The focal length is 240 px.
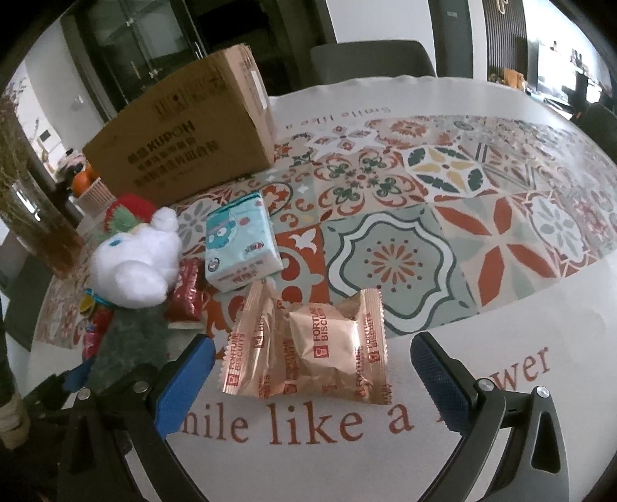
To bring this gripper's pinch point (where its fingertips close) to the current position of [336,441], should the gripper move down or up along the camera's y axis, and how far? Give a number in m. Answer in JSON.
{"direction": "down", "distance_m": 0.057}

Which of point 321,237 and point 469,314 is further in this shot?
point 321,237

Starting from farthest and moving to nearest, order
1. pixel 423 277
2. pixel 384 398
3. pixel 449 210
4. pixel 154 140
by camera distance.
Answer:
pixel 154 140 > pixel 449 210 > pixel 423 277 > pixel 384 398

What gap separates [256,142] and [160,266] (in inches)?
6.25

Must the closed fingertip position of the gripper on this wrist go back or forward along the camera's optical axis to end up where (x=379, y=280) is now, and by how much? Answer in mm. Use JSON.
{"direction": "forward", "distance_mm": 20}

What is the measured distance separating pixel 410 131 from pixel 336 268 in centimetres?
22.2

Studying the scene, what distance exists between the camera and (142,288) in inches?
4.24

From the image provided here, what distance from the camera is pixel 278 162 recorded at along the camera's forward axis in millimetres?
264

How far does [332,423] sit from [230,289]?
115 millimetres

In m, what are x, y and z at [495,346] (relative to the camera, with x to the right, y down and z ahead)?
(0.110, 0.048, 0.105)

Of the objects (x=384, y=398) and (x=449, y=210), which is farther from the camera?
(x=449, y=210)

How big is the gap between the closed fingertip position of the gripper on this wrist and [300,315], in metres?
0.024

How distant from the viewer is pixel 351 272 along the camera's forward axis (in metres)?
0.158

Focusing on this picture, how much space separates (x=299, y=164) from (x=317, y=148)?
3.8 cm

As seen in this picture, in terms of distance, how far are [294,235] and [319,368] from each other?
0.374 feet

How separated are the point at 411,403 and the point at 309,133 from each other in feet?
1.069

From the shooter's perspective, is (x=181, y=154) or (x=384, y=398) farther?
(x=181, y=154)

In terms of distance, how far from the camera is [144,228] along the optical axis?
0.511ft

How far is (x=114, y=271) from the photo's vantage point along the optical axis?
0.110 m

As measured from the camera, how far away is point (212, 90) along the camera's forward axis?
6.51 inches

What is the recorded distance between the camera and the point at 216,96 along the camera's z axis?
17.2 cm

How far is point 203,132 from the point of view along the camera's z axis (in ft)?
0.662

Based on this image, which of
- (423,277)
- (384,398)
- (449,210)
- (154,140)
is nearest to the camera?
(384,398)

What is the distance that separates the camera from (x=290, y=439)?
0.106 meters

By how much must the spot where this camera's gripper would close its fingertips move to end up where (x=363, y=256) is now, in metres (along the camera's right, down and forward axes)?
(0.034, -0.043, 0.033)

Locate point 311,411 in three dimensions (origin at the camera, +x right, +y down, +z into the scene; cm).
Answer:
(-0.1, 8.0, 11.4)

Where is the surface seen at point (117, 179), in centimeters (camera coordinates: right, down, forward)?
(-25.6, -11.4, 21.8)
